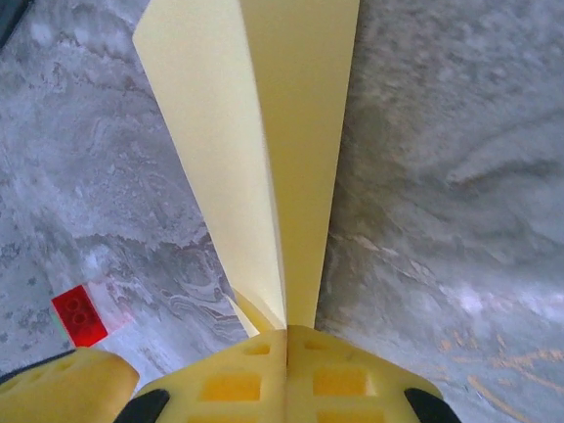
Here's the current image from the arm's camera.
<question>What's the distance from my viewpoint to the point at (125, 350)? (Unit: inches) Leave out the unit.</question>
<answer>15.4</answer>
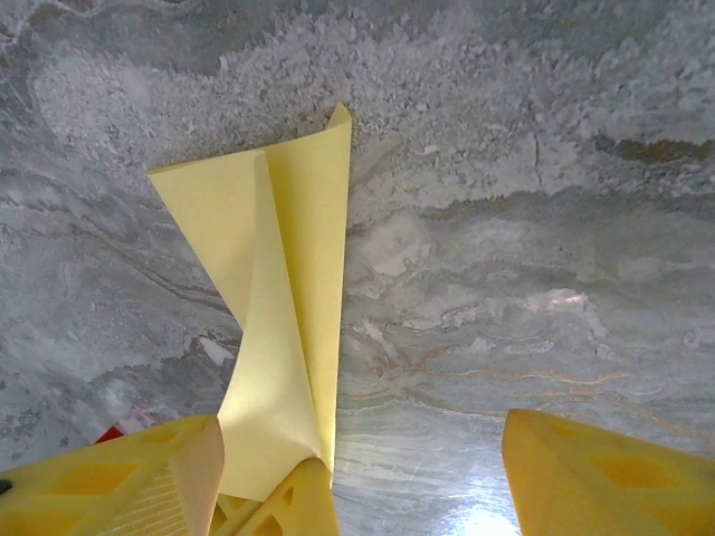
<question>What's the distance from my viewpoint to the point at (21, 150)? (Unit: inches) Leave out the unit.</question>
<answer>7.5</answer>
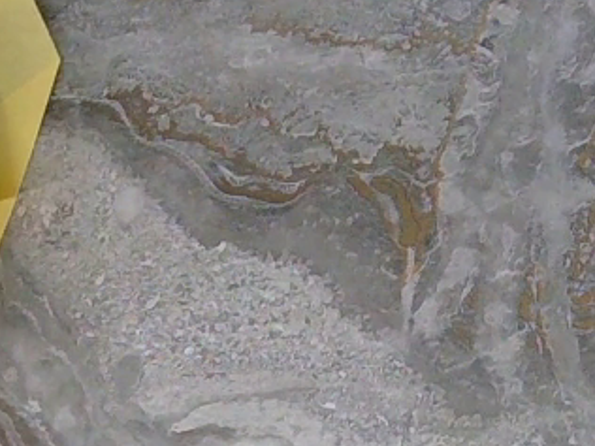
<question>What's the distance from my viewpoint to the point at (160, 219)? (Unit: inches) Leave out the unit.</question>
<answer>9.3</answer>
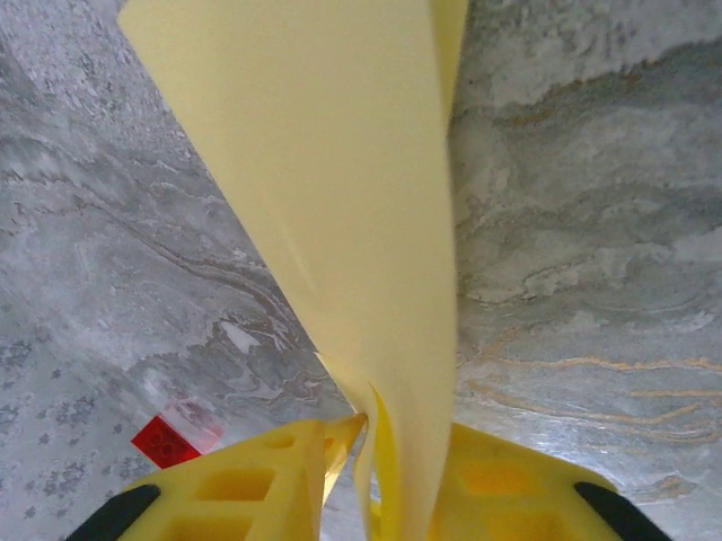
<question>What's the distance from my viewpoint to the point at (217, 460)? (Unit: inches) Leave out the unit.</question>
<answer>2.8</answer>
